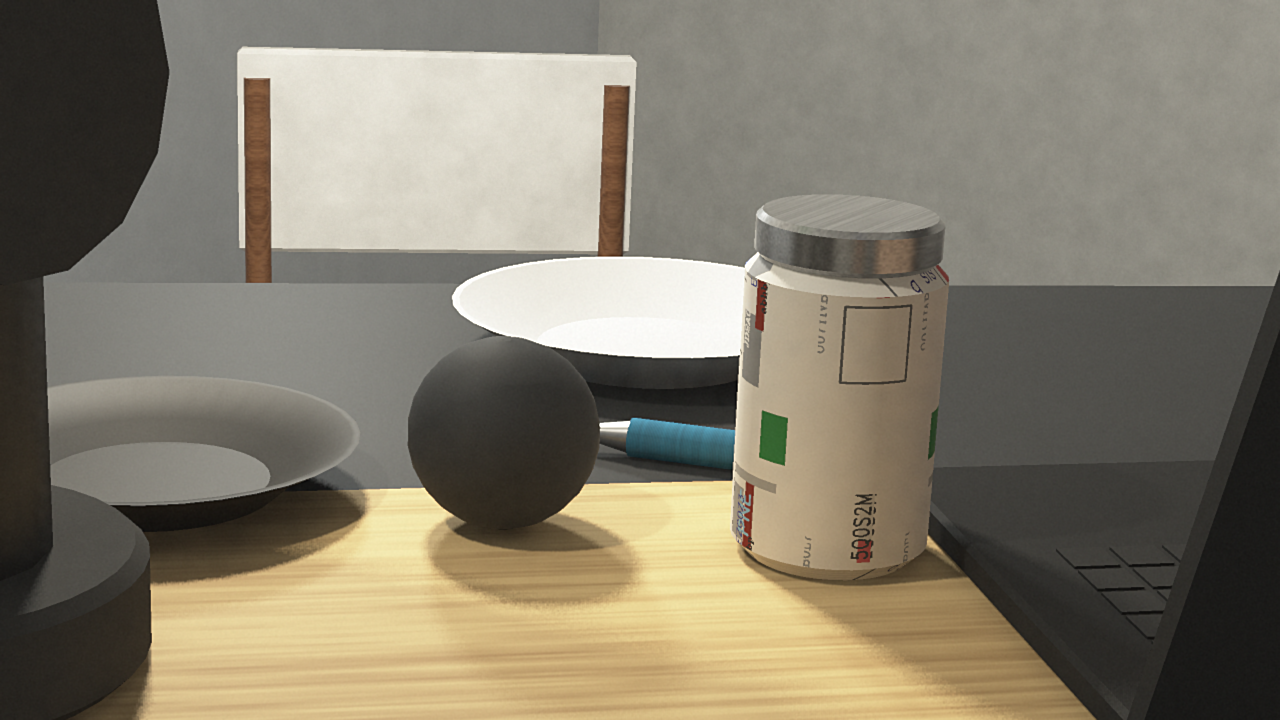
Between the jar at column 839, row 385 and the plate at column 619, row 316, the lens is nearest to the jar.
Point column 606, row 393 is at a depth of 35.6 inches.
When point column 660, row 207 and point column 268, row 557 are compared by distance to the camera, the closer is point column 268, row 557.
